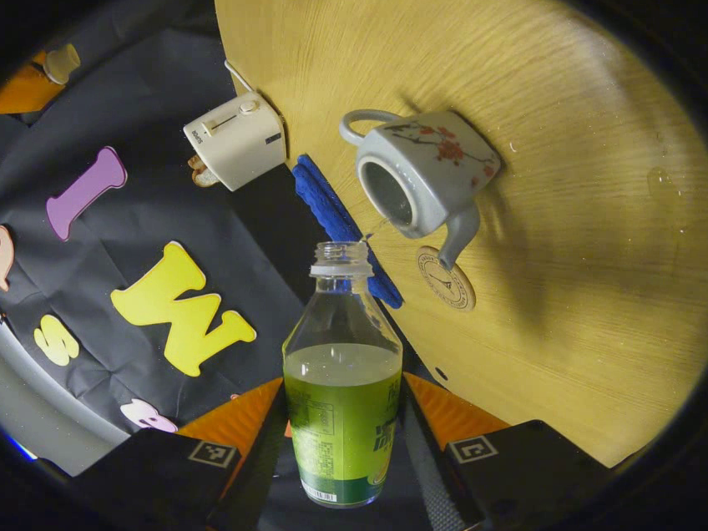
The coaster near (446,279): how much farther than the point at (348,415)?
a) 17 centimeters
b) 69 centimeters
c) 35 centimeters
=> a
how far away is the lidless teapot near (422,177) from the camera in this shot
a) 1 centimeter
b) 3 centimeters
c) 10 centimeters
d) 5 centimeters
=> c
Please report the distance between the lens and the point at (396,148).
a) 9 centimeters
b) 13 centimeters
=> a
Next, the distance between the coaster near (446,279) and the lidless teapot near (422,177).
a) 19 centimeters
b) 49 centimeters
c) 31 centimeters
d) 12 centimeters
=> a
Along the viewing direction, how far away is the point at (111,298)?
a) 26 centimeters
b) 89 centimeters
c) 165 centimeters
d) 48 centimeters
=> d
